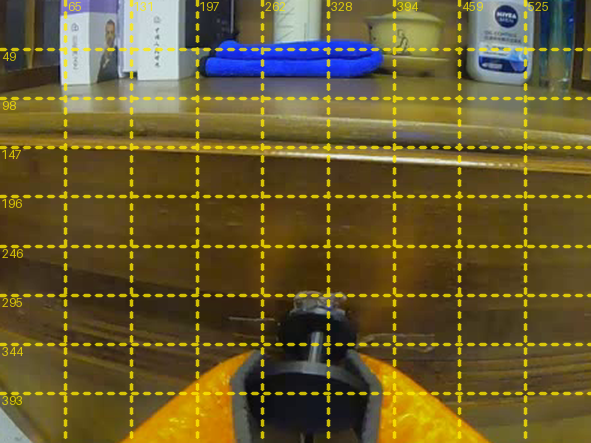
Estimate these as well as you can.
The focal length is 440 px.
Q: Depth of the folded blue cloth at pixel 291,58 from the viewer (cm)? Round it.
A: 30
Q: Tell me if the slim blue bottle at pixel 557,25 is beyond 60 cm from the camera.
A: No
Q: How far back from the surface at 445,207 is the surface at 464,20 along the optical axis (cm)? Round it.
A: 26
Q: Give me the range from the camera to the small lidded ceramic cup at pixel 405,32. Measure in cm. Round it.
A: 34
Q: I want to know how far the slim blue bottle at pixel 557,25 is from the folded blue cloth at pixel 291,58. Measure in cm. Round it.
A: 26
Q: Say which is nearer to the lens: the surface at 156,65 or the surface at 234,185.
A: surface at 234,185
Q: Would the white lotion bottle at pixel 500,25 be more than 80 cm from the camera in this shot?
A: No
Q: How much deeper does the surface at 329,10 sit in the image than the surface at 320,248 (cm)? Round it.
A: 26
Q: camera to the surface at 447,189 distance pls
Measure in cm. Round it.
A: 14
